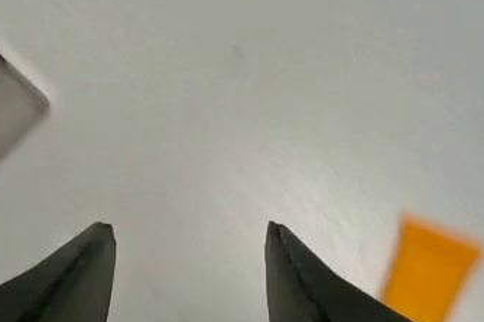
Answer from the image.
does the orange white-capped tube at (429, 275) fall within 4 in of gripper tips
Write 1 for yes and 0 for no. 0
